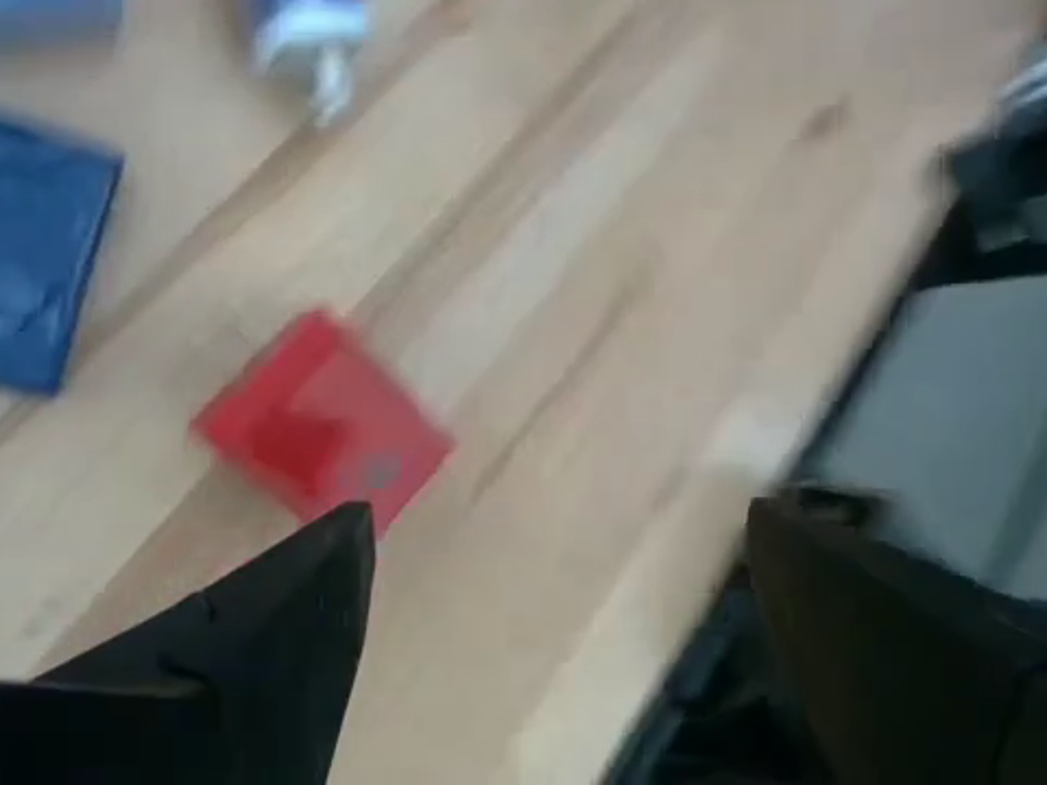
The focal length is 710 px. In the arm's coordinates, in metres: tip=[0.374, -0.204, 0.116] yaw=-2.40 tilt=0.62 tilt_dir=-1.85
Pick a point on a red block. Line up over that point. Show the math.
Red block: pixel (317, 424)
Spot straight below the gripper: (350, 460)
Gap right in the image ≈ -0.009 m
Gap up in the image ≈ 0.010 m
Image right, in the arm's axes = (cos(yaw), sin(yaw)) = (cos(-2.40), sin(-2.40)) = (-0.737, -0.675)
Image up, in the arm's axes = (-sin(yaw), cos(yaw)) = (0.675, -0.737)
Move = gap right · image right + gap up · image up = -0.009 · (-0.737, -0.675) + 0.010 · (0.675, -0.737) = (0.013, -0.001) m
New position = tip + move = (0.374, -0.204) + (0.013, -0.001) = (0.387, -0.205) m
Length of the move = √(0.013² + (-0.001)²) = 0.013 m
Lined up before moving (within 0.02 m)? 0.013 < 0.02, so yes
